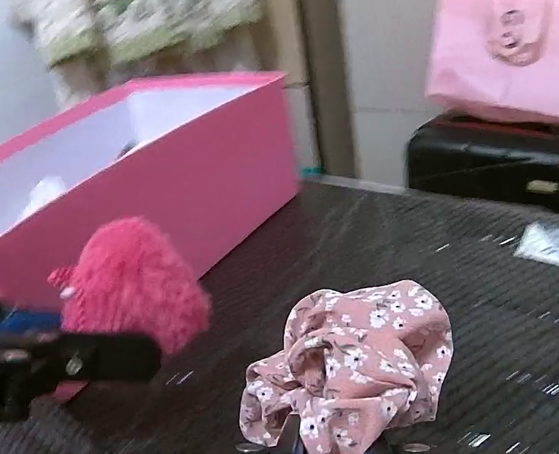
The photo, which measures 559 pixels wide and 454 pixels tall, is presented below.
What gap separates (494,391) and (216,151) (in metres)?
0.238

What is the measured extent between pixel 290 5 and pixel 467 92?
0.594 metres

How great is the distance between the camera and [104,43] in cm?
103.3

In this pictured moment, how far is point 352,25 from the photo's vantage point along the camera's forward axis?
110.6 centimetres

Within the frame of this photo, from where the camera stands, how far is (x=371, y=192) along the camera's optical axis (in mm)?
441

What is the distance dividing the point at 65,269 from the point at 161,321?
0.345ft

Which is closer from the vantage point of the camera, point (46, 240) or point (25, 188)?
point (46, 240)

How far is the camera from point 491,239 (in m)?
0.339

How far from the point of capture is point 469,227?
1.179 ft

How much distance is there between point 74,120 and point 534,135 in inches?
30.76

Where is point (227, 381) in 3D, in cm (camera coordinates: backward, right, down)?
(-26.7, -2.9, 8.3)

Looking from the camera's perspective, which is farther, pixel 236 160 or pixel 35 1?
pixel 35 1

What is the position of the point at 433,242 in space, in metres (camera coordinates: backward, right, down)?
(-0.352, 0.109, 0.009)

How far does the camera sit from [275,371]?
0.132 meters

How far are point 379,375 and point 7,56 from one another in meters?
1.703

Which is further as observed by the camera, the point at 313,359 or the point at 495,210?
the point at 495,210

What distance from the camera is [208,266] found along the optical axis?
36.8 centimetres

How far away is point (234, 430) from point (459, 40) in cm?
89.5

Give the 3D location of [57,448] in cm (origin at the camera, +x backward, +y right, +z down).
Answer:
(-23.8, -12.3, 11.4)

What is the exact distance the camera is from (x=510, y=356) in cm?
24.3

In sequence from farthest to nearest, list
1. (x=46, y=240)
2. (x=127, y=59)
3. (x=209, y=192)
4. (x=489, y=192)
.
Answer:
1. (x=127, y=59)
2. (x=489, y=192)
3. (x=209, y=192)
4. (x=46, y=240)

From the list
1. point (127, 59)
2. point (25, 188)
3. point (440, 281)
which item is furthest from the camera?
point (127, 59)

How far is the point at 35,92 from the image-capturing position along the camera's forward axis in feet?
5.032
